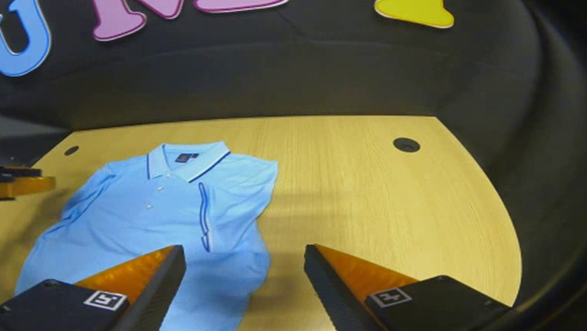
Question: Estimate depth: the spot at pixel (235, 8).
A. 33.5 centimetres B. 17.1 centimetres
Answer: A.

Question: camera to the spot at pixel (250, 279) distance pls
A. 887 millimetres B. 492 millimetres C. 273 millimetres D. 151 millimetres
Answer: C.

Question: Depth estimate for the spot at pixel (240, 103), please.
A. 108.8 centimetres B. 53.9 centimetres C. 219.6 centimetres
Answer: B.

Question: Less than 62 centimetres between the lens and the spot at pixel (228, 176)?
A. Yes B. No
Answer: A.

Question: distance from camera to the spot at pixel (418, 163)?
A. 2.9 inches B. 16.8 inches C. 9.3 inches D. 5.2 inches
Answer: B.

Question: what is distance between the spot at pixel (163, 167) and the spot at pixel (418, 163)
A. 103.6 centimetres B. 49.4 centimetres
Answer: B.

